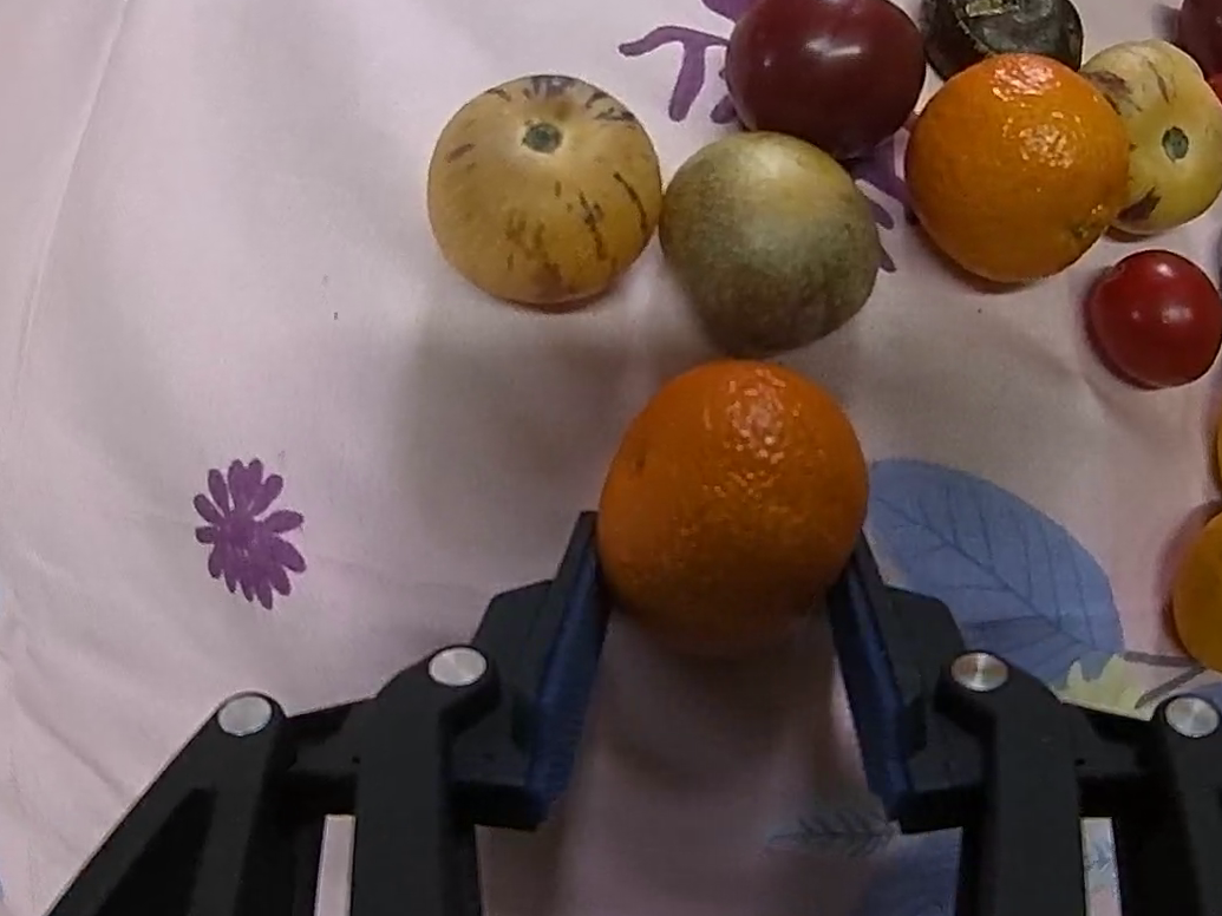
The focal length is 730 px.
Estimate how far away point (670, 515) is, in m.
0.096
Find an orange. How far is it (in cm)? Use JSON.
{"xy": [731, 508], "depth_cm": 9.4}
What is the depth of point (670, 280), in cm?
14.3
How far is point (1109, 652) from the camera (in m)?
0.131
